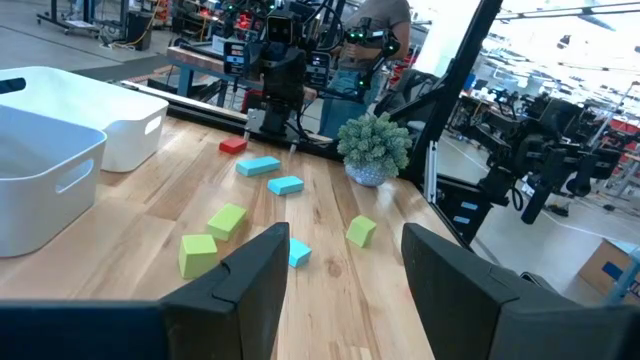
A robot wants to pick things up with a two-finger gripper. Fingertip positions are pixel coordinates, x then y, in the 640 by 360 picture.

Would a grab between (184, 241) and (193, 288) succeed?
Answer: Yes

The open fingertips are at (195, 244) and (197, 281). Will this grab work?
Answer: Yes

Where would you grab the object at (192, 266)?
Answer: [[168, 264], [222, 260]]

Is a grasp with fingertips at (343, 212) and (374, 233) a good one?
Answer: No

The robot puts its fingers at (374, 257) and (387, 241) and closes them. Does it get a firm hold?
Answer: No

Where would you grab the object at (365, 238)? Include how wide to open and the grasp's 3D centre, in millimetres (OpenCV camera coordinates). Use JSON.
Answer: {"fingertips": [[343, 224], [377, 247]], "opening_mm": 63, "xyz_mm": [56, 77, 480]}

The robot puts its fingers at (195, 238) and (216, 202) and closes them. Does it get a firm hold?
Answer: No

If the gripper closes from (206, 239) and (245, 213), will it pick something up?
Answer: Yes

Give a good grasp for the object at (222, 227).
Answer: [[208, 217], [246, 231]]

